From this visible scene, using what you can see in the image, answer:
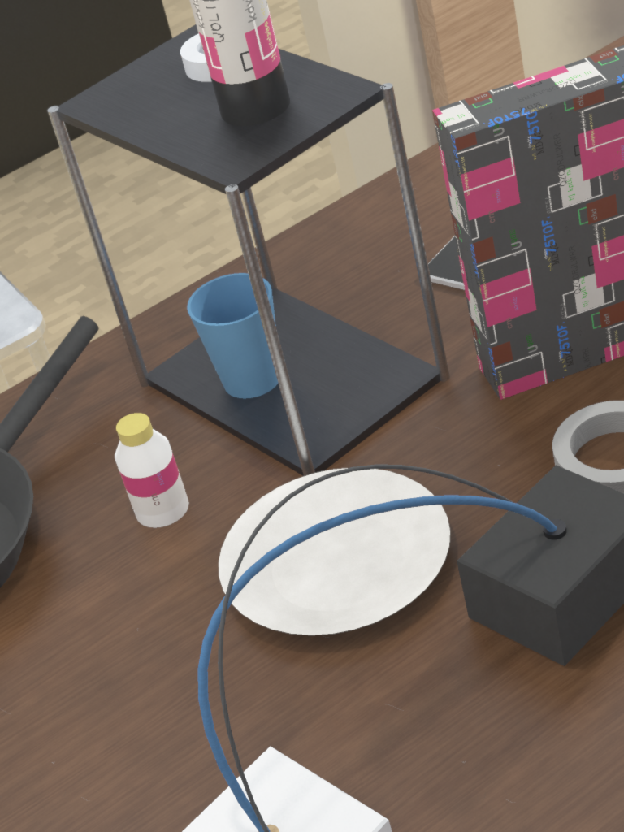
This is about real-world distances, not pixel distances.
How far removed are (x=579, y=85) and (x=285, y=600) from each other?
49.4cm

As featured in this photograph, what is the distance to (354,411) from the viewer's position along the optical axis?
5.382 ft

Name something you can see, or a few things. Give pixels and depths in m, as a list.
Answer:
- cup [236, 340]: 1.632 m

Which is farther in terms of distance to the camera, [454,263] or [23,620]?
[454,263]

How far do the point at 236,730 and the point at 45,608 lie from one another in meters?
0.243

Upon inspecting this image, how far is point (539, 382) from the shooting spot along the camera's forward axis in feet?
5.335

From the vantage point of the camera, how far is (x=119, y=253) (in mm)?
3708

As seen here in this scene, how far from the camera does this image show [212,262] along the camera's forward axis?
361.1 cm

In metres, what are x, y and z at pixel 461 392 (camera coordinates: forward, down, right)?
(1.645, -0.022, 0.139)

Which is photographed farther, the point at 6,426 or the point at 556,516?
the point at 6,426

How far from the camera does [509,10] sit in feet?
9.395

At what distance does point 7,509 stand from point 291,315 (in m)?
0.350

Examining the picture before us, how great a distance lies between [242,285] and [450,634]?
437 mm

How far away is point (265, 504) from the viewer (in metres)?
1.550

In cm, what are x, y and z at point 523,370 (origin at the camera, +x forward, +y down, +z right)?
(161.2, -4.2, 19.3)

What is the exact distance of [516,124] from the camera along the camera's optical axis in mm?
1459

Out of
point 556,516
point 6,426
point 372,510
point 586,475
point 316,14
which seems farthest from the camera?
point 316,14

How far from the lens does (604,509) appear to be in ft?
4.560
